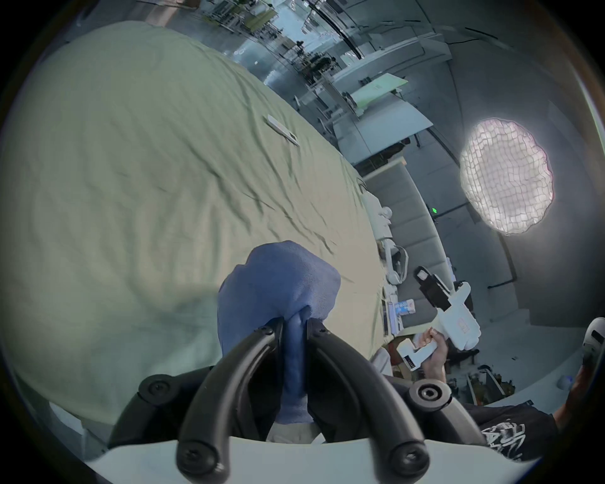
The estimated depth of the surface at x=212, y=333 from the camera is 19.7 cm.
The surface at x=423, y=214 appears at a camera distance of 96.8 cm.
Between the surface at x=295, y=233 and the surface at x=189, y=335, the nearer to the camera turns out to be the surface at x=189, y=335.
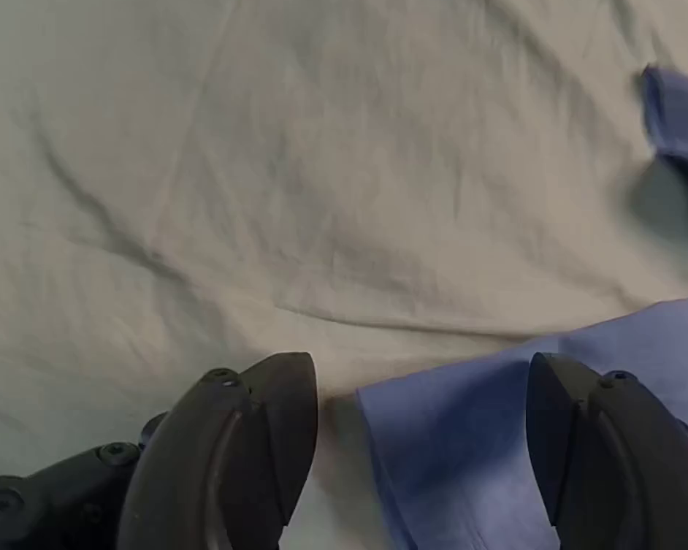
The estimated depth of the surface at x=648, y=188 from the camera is 13.6 cm.
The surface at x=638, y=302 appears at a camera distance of 12.8 cm.
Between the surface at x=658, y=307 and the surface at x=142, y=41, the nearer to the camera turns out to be the surface at x=658, y=307.
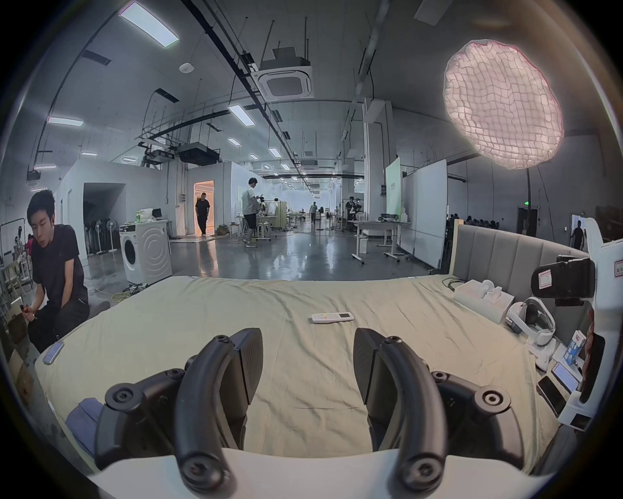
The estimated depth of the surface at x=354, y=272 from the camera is 271.6 cm.
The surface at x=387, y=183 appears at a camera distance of 431.3 cm.
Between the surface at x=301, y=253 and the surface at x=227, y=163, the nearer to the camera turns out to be the surface at x=301, y=253.
